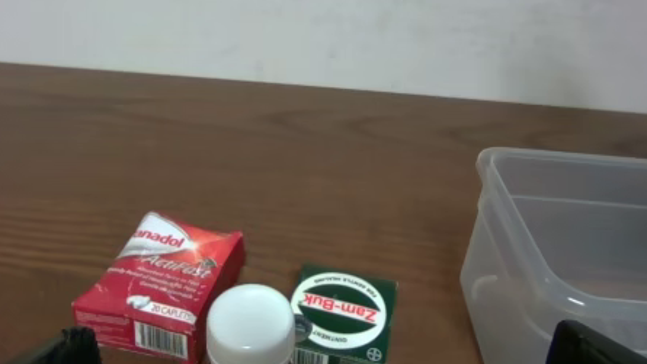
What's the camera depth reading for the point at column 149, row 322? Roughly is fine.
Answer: 25 centimeters
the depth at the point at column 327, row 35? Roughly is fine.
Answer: 57 centimeters
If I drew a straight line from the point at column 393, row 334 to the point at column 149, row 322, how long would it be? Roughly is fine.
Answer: 15 centimeters
